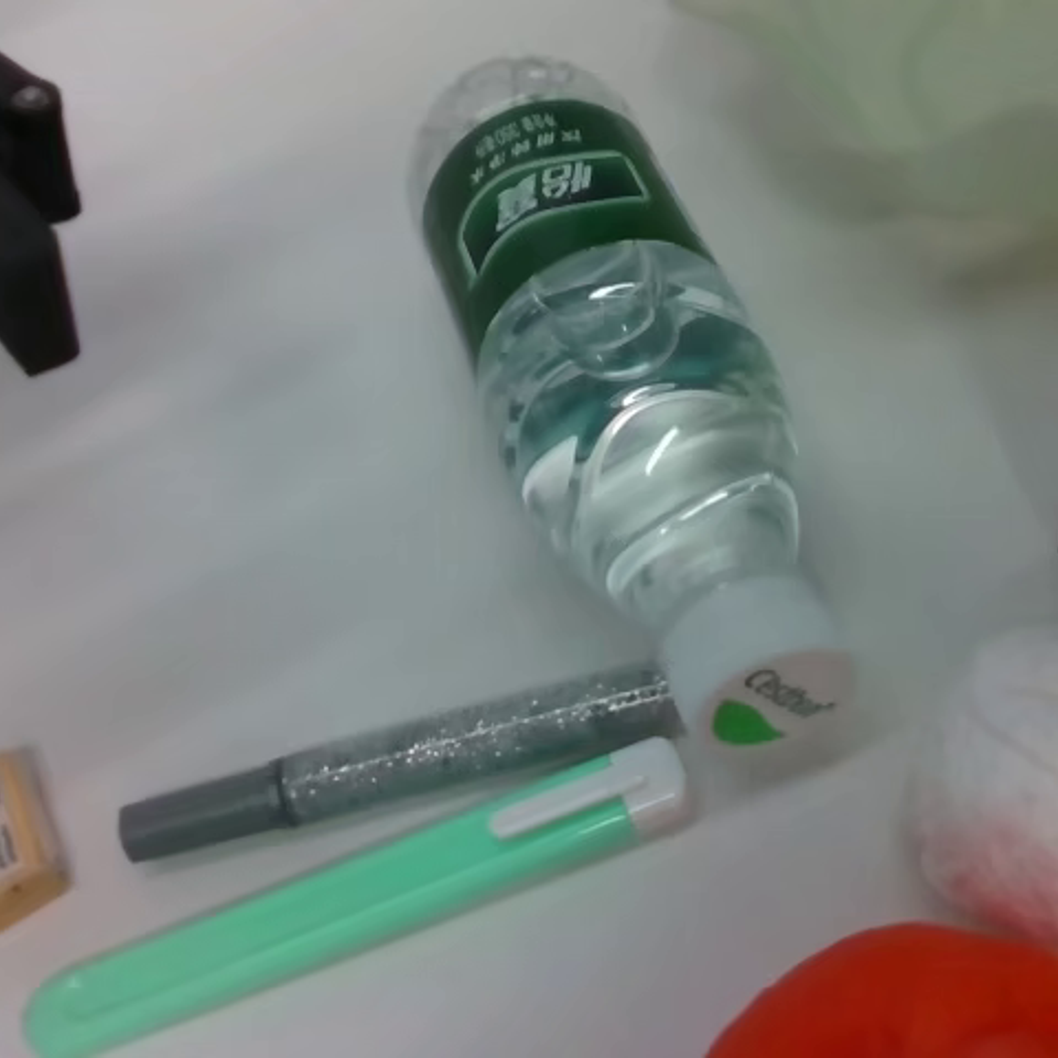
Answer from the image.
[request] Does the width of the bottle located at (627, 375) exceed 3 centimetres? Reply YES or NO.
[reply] YES
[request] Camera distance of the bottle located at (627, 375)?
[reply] 25.2 centimetres
